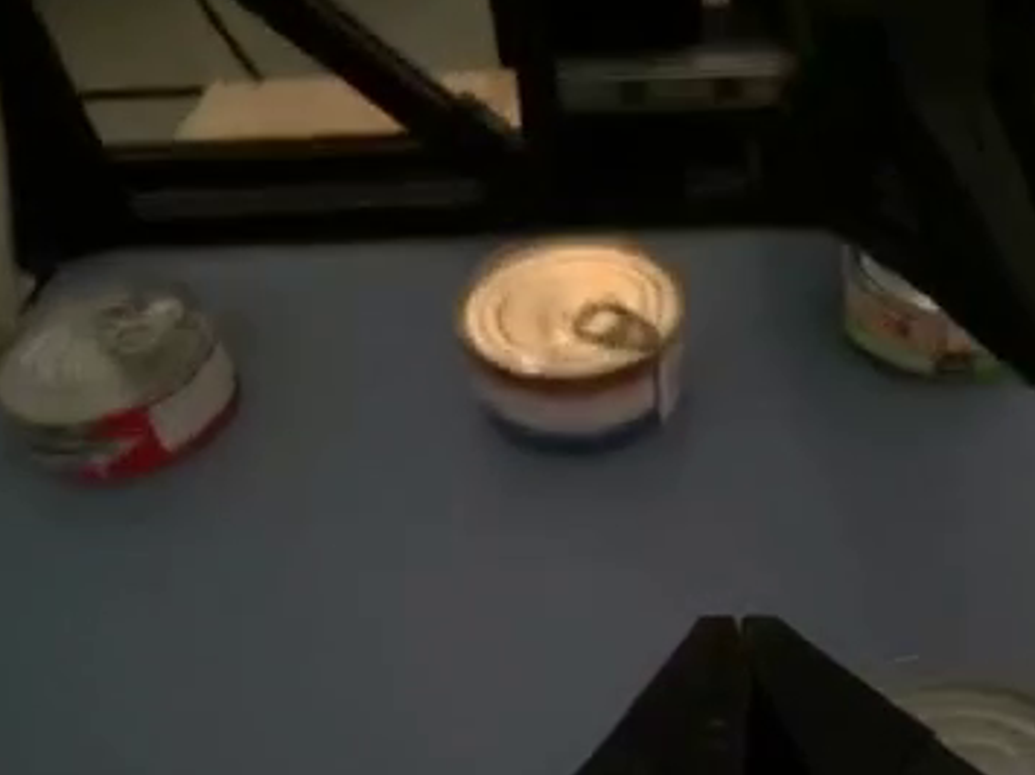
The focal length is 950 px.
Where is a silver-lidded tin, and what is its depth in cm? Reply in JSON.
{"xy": [569, 324], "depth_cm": 34.7}
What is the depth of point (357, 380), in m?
0.394
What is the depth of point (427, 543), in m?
0.332
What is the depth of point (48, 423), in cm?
33.5
